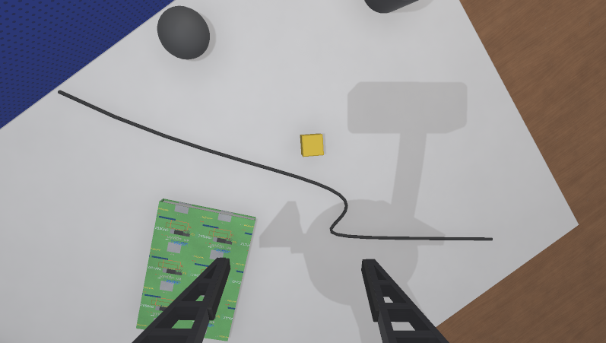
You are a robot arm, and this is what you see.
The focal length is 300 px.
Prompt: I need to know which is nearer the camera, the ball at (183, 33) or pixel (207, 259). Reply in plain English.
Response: The nearer one is the ball at (183, 33).

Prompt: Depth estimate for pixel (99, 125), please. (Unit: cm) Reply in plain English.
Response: I'd estimate 38.1 cm.

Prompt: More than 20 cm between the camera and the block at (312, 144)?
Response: Yes

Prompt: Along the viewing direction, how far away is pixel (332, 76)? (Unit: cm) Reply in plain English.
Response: 39.9 cm from the camera.

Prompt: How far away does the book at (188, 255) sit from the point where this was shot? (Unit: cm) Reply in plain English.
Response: Its depth is about 40.5 cm.

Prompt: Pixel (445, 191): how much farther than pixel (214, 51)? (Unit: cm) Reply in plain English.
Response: Depth difference is 6.4 cm.

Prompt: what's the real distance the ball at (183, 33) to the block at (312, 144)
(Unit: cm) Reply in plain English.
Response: Straight line: 19.2 cm.

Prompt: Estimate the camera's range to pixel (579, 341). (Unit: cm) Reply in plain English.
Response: Approximately 130.6 cm.

